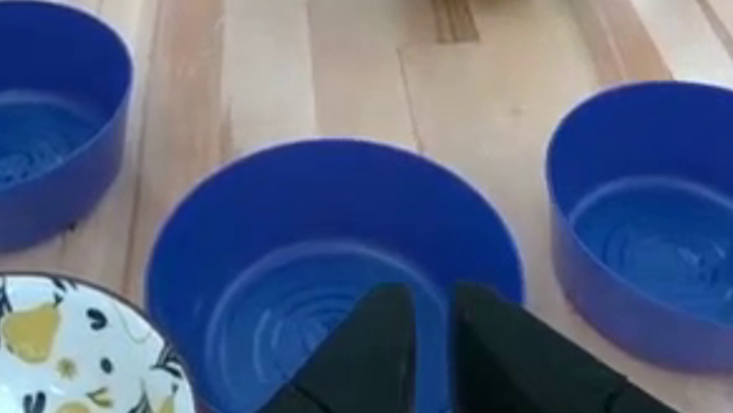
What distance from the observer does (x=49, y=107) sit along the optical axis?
1.267ft

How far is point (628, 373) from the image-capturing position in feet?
0.992

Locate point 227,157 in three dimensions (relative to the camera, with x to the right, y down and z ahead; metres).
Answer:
(-0.063, -0.023, 0.373)

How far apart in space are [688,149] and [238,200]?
195 millimetres

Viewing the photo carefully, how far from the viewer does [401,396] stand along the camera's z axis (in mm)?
73

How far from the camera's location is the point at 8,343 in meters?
0.260

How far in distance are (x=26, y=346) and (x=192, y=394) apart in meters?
0.070

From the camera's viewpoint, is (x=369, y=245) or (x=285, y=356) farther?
(x=369, y=245)

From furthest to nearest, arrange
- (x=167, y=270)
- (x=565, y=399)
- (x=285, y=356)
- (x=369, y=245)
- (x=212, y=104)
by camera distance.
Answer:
(x=212, y=104)
(x=369, y=245)
(x=285, y=356)
(x=167, y=270)
(x=565, y=399)

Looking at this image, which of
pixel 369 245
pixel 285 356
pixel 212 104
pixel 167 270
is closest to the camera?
pixel 167 270

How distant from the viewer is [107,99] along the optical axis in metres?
0.365

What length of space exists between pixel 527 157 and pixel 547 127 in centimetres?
2.4

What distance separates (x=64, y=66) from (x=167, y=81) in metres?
0.051

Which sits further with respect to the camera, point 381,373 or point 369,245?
point 369,245

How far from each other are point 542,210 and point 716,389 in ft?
0.329

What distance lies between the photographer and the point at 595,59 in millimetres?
430

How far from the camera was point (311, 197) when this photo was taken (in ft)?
1.050

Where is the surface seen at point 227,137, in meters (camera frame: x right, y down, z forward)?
(-0.065, -0.033, 0.382)

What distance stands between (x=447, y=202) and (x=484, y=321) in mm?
214

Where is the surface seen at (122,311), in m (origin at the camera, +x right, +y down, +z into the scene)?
(-0.074, 0.031, 0.246)

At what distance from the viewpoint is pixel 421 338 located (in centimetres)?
30.9

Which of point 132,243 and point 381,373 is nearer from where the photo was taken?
point 381,373

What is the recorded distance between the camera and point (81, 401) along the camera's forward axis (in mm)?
265
